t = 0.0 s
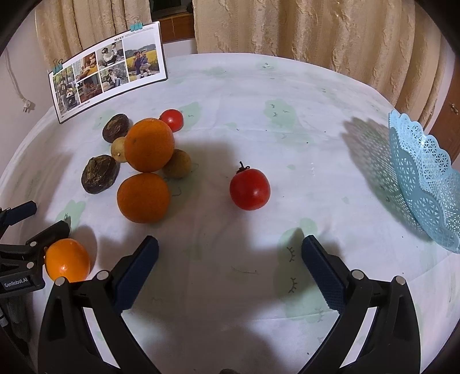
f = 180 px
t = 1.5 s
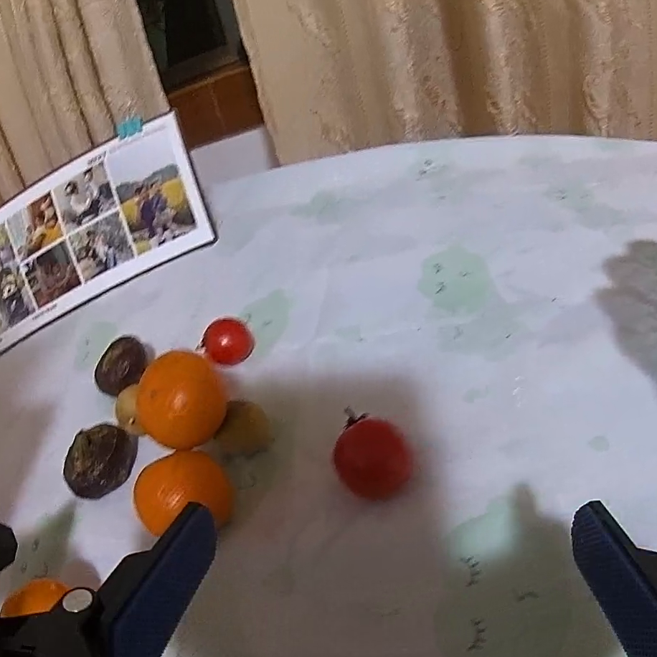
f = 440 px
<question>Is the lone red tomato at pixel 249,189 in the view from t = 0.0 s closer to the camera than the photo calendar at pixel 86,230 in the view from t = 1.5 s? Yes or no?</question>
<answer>Yes</answer>
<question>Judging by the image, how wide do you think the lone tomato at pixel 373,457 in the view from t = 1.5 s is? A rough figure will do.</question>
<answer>3 cm</answer>
